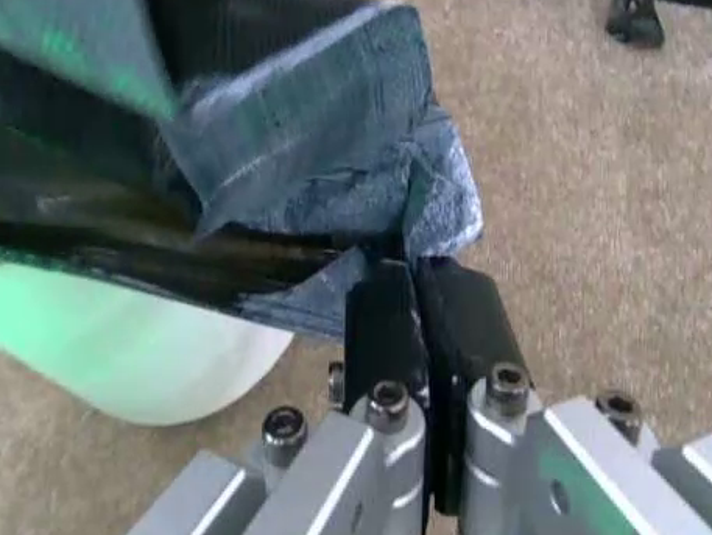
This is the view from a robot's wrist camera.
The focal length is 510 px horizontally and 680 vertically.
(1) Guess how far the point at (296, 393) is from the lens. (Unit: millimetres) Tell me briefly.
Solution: Close to 346 mm.
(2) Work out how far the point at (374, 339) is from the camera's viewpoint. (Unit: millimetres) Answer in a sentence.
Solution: I'd estimate 103 mm.
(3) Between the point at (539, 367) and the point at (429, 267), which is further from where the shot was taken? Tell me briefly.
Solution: Looks like the point at (539, 367).
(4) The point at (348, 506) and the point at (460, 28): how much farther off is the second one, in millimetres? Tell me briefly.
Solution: by 399 mm
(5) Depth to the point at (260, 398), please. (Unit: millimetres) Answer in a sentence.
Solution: The camera is 346 mm from the point at (260, 398).
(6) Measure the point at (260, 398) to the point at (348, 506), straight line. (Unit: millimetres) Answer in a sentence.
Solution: I'd say 284 mm.
